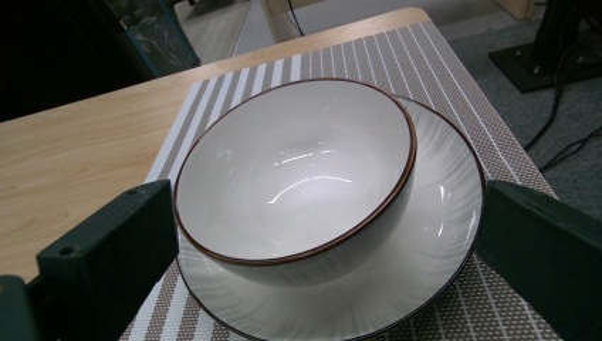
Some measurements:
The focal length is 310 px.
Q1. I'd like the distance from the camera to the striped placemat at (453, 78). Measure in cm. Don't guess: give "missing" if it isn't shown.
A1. about 26.4 cm

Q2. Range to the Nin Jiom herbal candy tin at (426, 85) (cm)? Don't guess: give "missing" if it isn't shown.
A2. missing

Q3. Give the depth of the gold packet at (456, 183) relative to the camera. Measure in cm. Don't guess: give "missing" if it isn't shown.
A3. missing

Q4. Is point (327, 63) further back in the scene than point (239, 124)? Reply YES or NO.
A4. YES

